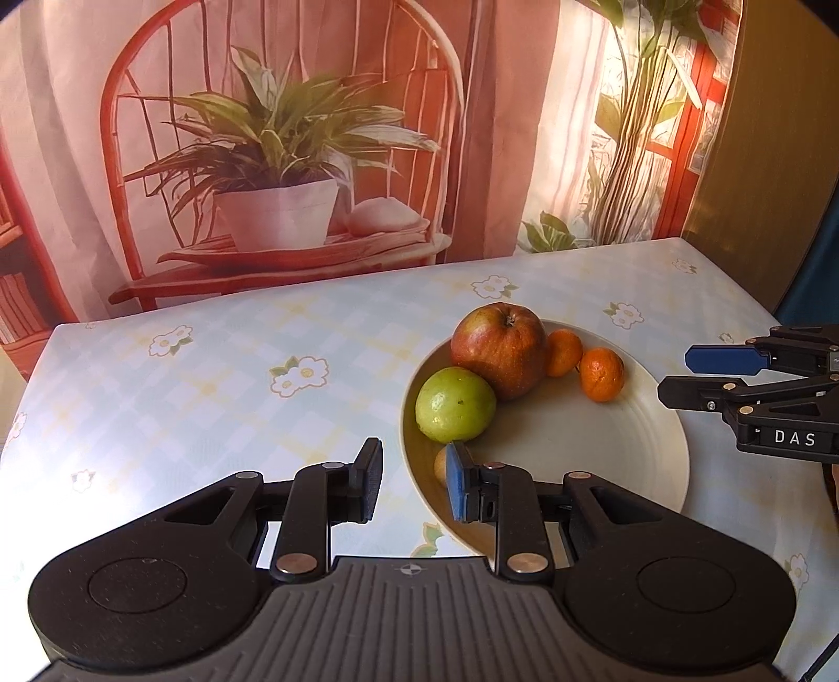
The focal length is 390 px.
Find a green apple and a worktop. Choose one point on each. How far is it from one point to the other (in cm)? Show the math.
Green apple: pixel (454, 404), depth: about 22.0 cm
Worktop: pixel (209, 398), depth: about 26.6 cm
Difference across the image: about 17.6 cm
Depth difference = 26.6 - 22.0 = 4.6 cm
Total distance = sqrt(difference across the image^2 + depth difference^2) = sqrt(17.6^2 + 4.6^2) = 18.2 cm
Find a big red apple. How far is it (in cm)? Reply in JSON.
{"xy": [500, 348], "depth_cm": 23.6}
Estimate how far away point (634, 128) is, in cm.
44.0
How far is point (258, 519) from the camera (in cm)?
8.4
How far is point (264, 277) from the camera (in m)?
0.463
